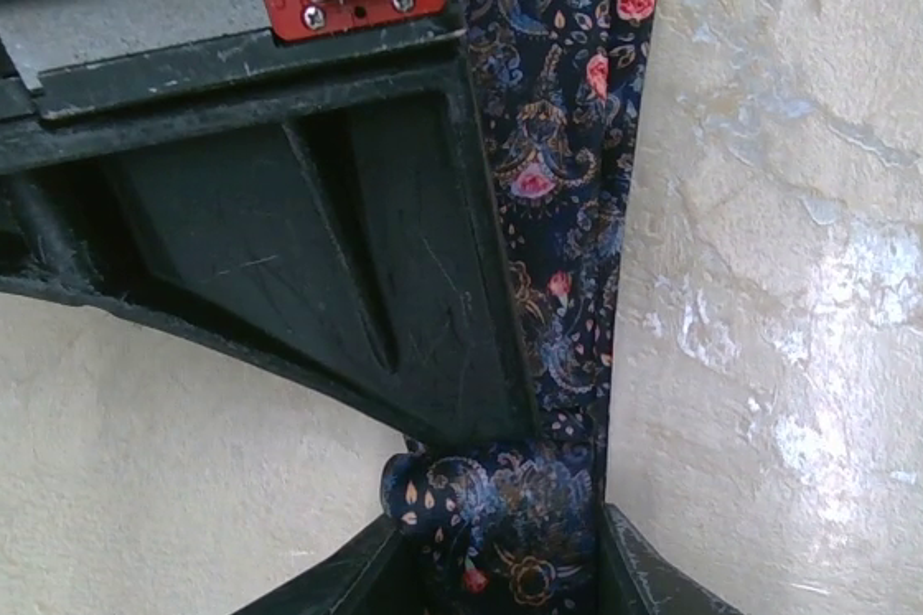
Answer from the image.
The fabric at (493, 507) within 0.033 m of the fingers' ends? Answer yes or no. Yes.
